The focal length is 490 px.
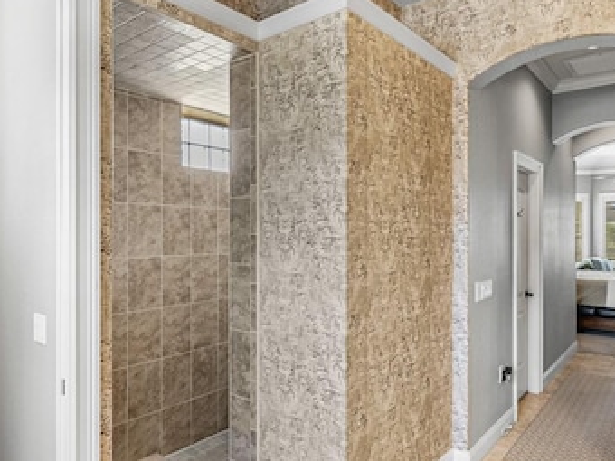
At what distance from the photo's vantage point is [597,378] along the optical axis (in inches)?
192

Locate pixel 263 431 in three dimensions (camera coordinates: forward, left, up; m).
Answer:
(2.41, 0.23, -1.01)

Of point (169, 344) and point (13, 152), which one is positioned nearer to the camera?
point (13, 152)

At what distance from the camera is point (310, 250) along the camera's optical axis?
2.23 meters

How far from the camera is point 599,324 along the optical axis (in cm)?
705

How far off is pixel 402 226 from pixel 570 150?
425 cm

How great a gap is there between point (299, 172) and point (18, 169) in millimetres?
1201

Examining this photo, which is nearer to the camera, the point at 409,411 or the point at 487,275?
the point at 409,411

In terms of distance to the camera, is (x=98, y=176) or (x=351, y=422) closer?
(x=98, y=176)

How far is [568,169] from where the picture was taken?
5782 mm

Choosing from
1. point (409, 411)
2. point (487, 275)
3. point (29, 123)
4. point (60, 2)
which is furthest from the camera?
point (487, 275)

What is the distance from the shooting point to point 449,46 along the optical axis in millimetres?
3097

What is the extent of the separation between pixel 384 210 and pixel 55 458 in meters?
1.72

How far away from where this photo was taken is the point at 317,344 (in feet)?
7.19

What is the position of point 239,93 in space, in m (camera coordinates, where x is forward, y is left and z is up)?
(2.51, 0.35, 0.69)

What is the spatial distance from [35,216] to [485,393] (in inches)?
114

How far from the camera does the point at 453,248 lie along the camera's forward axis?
9.99 feet

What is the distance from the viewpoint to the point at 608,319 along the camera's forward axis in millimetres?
7009

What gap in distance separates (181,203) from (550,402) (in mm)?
3515

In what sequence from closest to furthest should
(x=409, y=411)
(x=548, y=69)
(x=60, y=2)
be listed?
(x=60, y=2) < (x=409, y=411) < (x=548, y=69)

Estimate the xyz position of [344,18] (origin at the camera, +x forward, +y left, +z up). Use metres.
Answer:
(2.13, -0.15, 0.90)

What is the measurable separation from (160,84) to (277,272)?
1.53 metres

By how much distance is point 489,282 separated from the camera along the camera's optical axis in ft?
10.8
